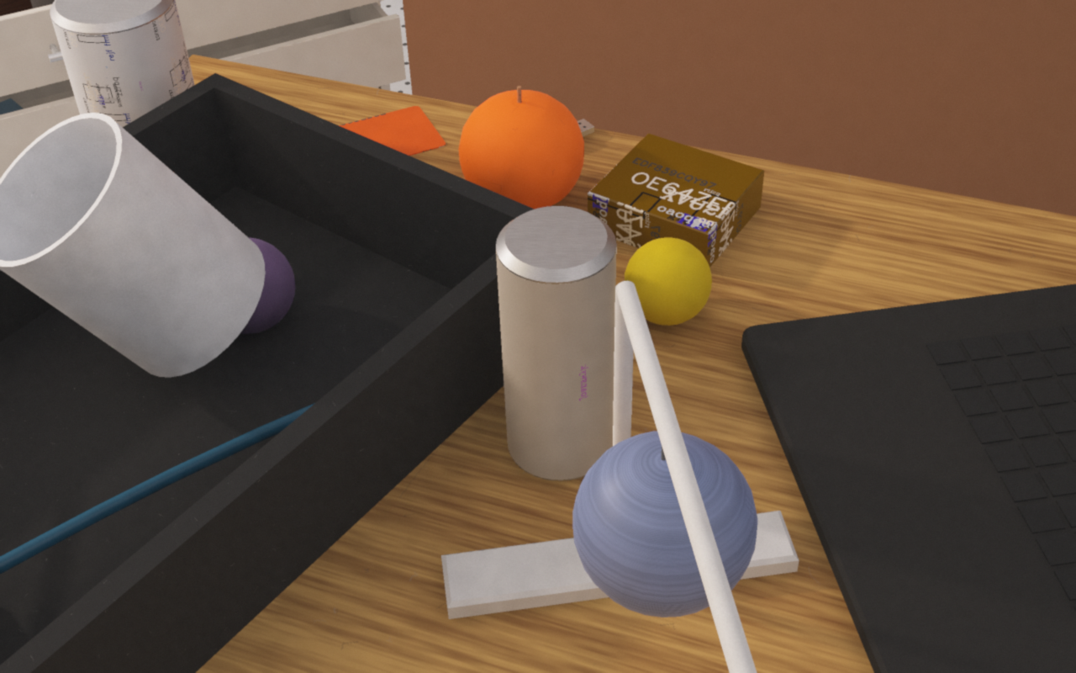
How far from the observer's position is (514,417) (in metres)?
0.637

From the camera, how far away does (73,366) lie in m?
0.723

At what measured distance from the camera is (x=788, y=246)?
78.9 centimetres

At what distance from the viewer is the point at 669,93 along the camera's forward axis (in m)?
1.277

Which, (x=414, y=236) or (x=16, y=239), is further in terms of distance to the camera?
(x=414, y=236)

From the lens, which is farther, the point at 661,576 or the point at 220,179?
the point at 220,179

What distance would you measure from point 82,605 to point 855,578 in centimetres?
32.7

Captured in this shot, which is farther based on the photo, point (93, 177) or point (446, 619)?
point (93, 177)

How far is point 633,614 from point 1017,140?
0.758 metres

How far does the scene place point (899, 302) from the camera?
74.9 centimetres

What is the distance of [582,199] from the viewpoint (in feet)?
2.718

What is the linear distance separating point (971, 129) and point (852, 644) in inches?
28.75

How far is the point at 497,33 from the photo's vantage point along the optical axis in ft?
4.274

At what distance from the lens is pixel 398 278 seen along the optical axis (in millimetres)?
771

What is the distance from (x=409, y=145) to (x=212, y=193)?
0.435ft

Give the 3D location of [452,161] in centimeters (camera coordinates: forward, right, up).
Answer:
(86.3, -5.5, 11.3)

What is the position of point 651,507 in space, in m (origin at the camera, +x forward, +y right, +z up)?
(0.452, 0.039, -0.058)
